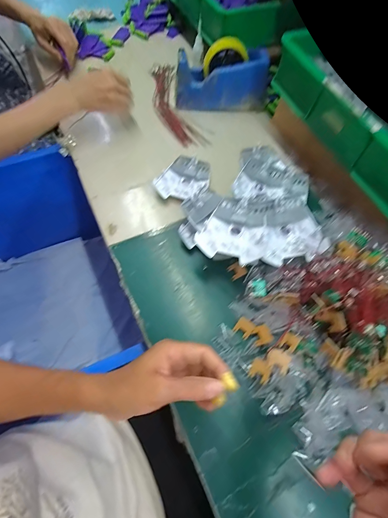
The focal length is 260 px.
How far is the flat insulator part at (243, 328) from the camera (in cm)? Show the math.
Opposite edges: (236, 322), (252, 334)
Physical span: about 3.0 cm
Apparent span = sqrt((252 - 236)^2 + (334 - 322)^2) = 20 px
Distance = focal length * physical span / apparent span = 260 * 3.0 / 20 = 39.0 cm
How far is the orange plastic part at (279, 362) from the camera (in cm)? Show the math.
Opposite edges: (266, 355), (289, 365)
Physical span: about 3.4 cm
Apparent span = sqrt((289 - 266)^2 + (365 - 355)^2) = 25 px
Distance = focal length * physical span / apparent span = 260 * 3.4 / 25 = 35.4 cm
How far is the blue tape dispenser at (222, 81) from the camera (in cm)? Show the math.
Opposite edges: (176, 80), (268, 79)
Physical span: about 19.8 cm
Apparent span = sqrt((268 - 176)^2 + (80 - 79)^2) = 92 px
Distance = focal length * physical span / apparent span = 260 * 19.8 / 92 = 56.0 cm
